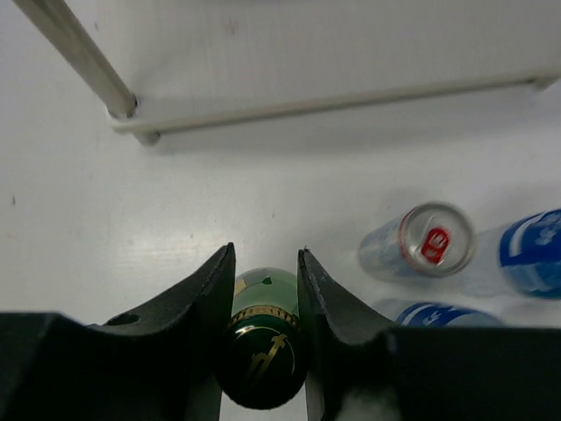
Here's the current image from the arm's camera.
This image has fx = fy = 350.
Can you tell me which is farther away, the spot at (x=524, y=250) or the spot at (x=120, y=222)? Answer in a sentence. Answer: The spot at (x=120, y=222), it's more distant.
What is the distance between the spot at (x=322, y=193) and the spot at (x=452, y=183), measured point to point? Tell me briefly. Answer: Somewhere around 14.5 cm.
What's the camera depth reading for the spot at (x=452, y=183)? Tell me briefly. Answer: Close to 38.7 cm.
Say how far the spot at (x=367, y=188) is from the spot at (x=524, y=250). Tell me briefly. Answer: approx 16.6 cm
